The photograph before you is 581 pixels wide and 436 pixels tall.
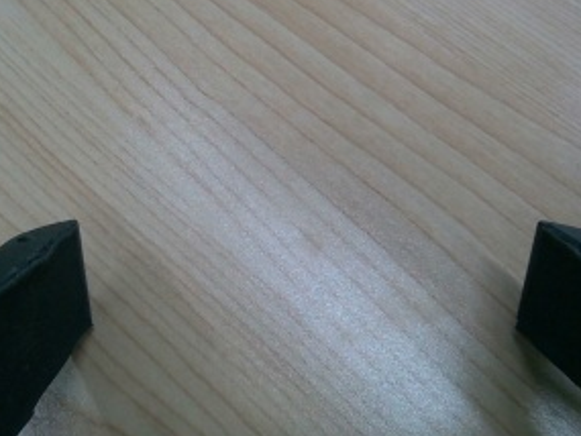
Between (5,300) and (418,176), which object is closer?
(5,300)

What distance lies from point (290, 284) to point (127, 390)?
40 millimetres

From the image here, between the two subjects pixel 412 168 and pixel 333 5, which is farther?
pixel 333 5

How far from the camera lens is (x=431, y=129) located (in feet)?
0.40

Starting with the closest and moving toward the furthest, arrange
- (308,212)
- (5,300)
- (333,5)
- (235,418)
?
(5,300) < (235,418) < (308,212) < (333,5)

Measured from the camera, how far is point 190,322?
3.74 inches

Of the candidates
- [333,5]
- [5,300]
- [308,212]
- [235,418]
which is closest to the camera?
[5,300]

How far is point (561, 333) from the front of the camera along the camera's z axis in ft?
0.26

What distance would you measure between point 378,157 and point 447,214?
2.2cm

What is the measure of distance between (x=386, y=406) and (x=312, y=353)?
0.02 meters

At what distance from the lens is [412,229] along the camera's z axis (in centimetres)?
10.8

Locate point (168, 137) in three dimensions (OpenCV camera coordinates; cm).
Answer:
(-3.2, -2.1, 11.5)

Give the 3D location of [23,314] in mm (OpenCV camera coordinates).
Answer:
(-40, 14, 63)

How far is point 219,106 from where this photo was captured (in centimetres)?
12.0

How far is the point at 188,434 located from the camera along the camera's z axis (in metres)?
0.09

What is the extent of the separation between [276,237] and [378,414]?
0.04m

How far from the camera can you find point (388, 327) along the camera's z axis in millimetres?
97

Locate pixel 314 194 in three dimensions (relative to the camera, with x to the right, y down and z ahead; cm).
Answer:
(0.6, -0.6, 11.0)

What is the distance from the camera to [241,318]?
0.10 m

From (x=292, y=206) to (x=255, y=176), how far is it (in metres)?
0.01

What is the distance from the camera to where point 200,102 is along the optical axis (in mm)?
121

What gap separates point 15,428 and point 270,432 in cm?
4.5

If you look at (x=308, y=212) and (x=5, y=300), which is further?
(x=308, y=212)
